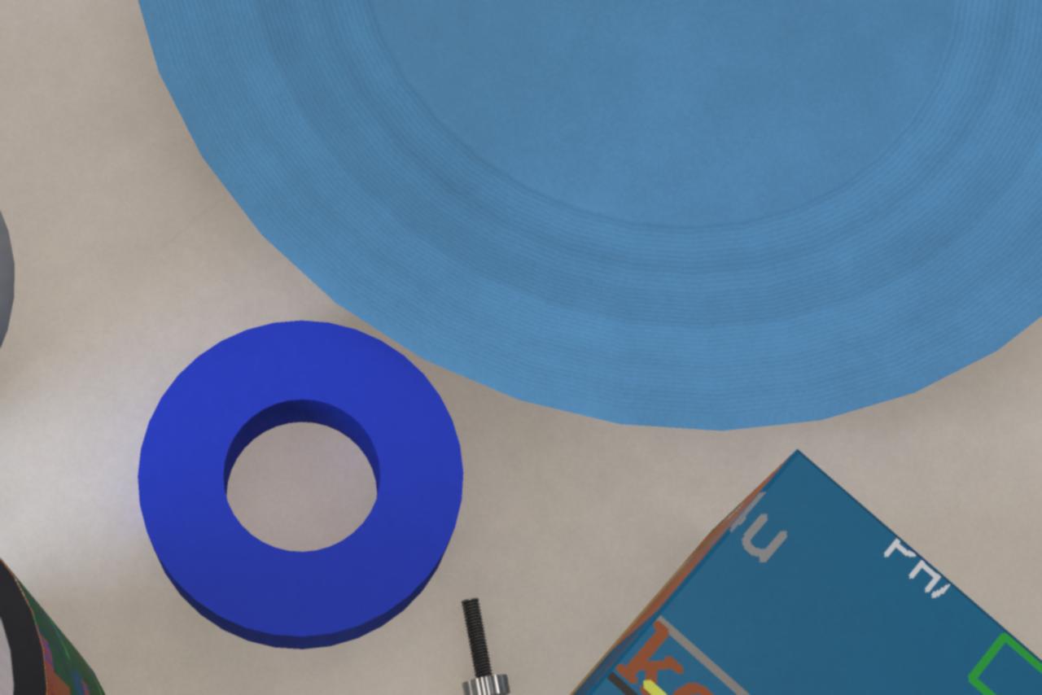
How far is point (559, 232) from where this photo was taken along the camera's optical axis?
0.424 meters

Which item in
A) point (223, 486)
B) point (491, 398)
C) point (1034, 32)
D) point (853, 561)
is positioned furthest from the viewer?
point (1034, 32)

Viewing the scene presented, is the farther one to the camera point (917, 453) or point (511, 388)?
point (917, 453)

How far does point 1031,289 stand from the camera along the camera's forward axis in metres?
0.417

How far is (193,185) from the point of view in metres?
0.424

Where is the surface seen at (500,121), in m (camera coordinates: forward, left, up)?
(0.433, 0.005, 0.052)

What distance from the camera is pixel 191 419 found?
1.278 feet

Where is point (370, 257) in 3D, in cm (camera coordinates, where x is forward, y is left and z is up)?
(40.5, 3.2, 1.9)

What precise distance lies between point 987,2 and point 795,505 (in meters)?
0.171

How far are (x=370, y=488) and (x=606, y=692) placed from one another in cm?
10.1

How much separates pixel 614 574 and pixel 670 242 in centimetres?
7.6

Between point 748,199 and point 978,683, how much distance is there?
14.0cm

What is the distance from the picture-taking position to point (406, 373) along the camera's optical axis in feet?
1.304

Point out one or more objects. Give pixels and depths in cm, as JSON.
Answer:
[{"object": "bolt", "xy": [480, 656], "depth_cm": 39.5}]

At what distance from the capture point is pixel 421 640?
40.1 cm

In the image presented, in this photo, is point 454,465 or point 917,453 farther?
point 917,453

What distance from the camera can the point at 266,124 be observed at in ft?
1.354

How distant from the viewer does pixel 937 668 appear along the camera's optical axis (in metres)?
0.332
